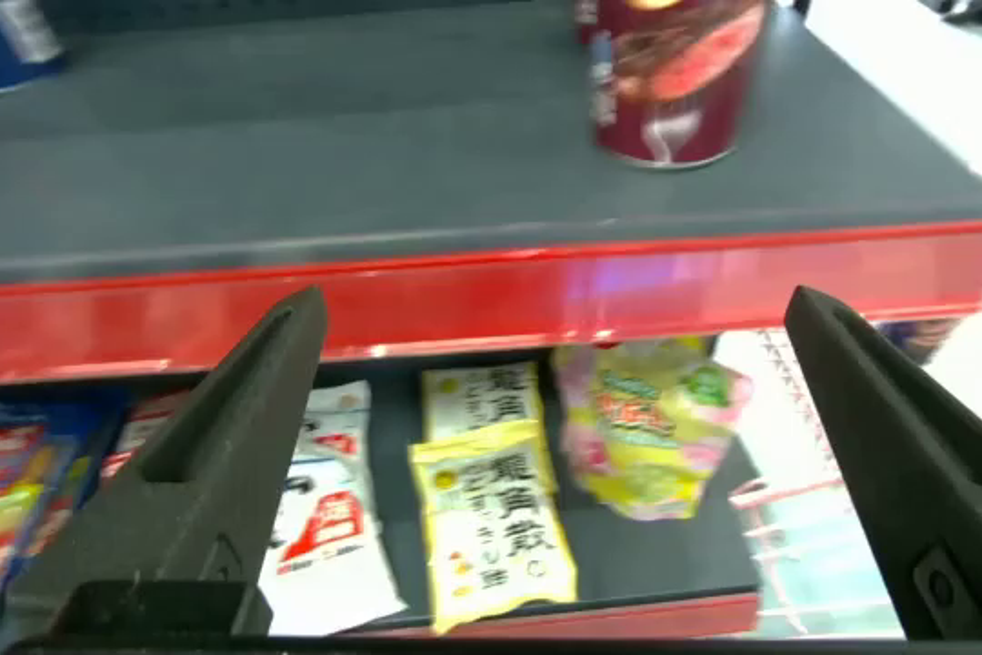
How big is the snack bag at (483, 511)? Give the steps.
Actual size ≈ 17.8 cm
Edges: (465, 433), (507, 610)
Size in the image = √((507 - 465)² + (610 - 433)²) = 182 px
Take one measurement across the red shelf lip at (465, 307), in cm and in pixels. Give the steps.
Actual size ≈ 3.7 cm
Edges: (462, 254), (468, 350)
Size in the image = √((468 - 462)² + (350 - 254)²) = 96 px
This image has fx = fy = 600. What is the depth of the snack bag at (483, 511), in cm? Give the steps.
Distance = focal length · actual size / size in the image = 600 · 17.8 / 182 = 58.7 cm
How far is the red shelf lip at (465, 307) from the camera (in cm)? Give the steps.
Distance = focal length · actual size / size in the image = 600 · 3.7 / 96 = 23.1 cm
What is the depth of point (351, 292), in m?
0.223
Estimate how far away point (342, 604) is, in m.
0.501
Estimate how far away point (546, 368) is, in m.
0.686
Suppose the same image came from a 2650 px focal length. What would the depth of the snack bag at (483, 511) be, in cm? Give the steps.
Distance = focal length · actual size / size in the image = 2650 · 17.8 / 182 = 259.2 cm
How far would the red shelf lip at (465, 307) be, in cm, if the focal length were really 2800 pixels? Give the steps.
Distance = focal length · actual size / size in the image = 2800 · 3.7 / 96 = 107.9 cm
